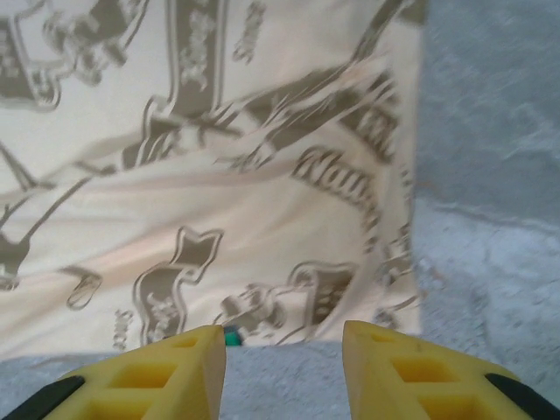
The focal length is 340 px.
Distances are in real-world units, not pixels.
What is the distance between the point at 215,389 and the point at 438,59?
13.5 centimetres

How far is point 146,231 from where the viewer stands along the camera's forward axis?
14.8 cm

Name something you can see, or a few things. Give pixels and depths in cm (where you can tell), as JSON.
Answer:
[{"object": "printed hem", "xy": [288, 297], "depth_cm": 14.2}, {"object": "small teal tag", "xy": [231, 336]}]

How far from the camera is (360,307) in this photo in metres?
0.141

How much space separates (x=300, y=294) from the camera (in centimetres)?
14.1

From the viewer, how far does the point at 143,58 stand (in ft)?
0.434

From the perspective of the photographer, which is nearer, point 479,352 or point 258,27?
point 258,27

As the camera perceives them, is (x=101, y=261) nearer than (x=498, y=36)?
No

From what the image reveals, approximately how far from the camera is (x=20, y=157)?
13.9 cm

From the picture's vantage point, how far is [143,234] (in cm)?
14.9

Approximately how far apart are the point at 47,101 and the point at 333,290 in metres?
0.137

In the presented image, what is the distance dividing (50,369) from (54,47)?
0.489 feet

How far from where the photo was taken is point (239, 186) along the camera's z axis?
0.141 metres

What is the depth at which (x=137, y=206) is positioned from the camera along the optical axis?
5.75 inches

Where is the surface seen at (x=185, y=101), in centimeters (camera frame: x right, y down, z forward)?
(-3.8, -4.4, 13.6)

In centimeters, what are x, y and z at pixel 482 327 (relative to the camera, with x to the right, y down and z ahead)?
(9.2, 5.3, 15.4)

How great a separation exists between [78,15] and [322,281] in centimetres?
14.0
